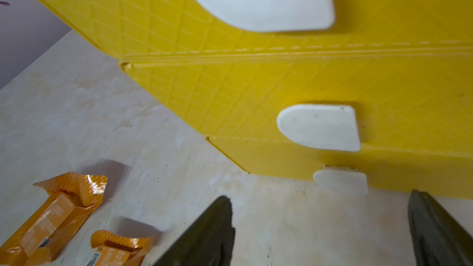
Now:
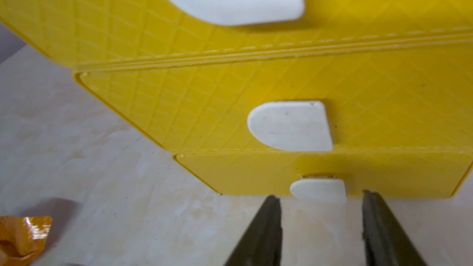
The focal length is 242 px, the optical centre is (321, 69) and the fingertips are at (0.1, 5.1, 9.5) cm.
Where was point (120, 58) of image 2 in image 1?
[159, 52]
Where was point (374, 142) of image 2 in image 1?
[402, 144]
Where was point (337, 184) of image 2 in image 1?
[359, 177]
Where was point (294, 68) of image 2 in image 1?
[325, 72]
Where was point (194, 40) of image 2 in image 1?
[226, 39]
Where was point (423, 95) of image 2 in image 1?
[460, 105]
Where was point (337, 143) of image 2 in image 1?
[364, 142]
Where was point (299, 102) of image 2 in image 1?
[329, 106]
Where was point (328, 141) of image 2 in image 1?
[356, 142]
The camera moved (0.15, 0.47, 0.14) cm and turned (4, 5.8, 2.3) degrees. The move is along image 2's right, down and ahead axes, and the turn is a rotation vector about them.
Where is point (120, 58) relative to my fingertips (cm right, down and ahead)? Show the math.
Same point in image 1: (159, 52)
Lens distortion: small, but non-square pixels can throw off triangulation
Depth by eye ≈ 9.3 cm
Right of the camera = (x - centre x) * depth / focal length = (120 - 321) * 9.3 / 242 = -7.7 cm
Down from the camera = (y - centre y) * depth / focal length = (58 - 69) * 9.3 / 242 = -0.4 cm
Offset = (right, down, depth) - fingertips = (-7.7, -0.4, 9.3) - (0.1, 5.1, 9.5) = (-7.8, -5.5, -0.2) cm
Between the fingers? no
